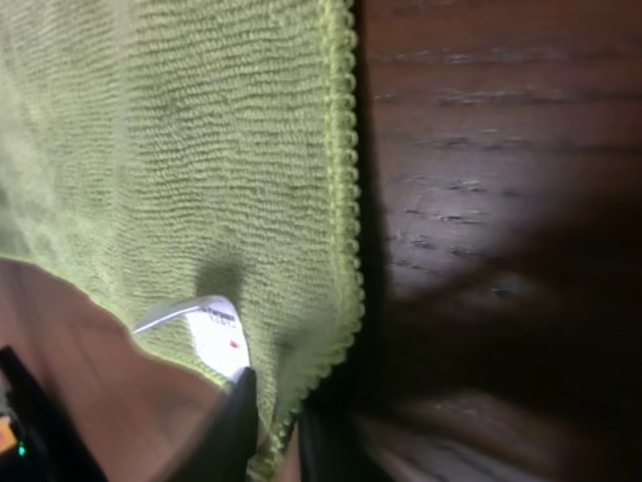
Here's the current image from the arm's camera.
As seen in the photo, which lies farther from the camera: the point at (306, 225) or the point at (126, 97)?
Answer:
the point at (126, 97)
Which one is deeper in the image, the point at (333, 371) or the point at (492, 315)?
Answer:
the point at (333, 371)
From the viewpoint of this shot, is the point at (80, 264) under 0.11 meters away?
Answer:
no
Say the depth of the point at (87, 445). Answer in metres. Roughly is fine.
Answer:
about 0.34 meters
